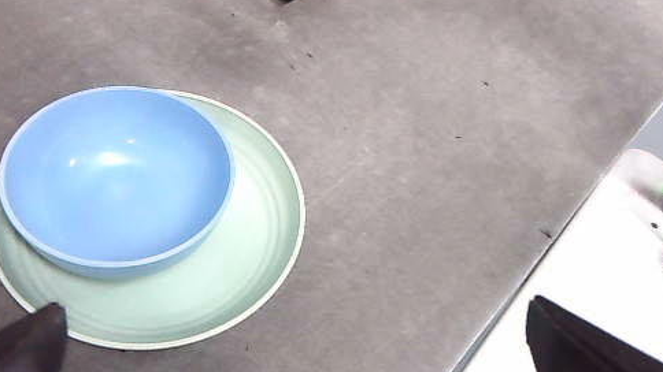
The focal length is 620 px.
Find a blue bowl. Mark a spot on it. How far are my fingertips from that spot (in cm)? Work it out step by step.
Where the fingertips would meet: pixel (304, 316), depth ≈ 12.3 cm
Blue bowl: pixel (117, 177), depth ≈ 43.5 cm
Forward = object depth − fingertip depth = 43.5 − 12.3 = 31.2 cm
Right of the fingertips ≈ -12.8 cm
Down from the fingertips ≈ -2.3 cm
Total distance = √(forward² + right² + down²) = √(31.2² + (-12.8)² + (-2.3)²) = 33.8 cm
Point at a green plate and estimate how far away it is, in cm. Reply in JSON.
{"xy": [196, 297], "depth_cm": 39.3}
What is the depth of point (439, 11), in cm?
62.6
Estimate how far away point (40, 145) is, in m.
0.394
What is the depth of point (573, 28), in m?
0.650
